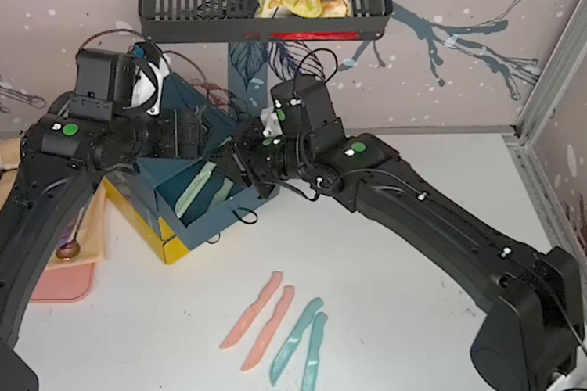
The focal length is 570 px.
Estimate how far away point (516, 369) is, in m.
0.51
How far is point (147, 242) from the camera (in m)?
1.05
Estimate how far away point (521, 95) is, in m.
1.23
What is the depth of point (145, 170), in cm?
87.1
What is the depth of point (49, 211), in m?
0.52
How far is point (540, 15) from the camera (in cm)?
110.0
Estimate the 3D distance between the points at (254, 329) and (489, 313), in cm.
48.9
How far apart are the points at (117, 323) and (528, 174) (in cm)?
88.1
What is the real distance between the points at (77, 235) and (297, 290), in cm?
41.6
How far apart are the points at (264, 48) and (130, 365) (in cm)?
65.6
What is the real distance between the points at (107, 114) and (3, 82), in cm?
67.5
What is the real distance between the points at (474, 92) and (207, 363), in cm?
81.4
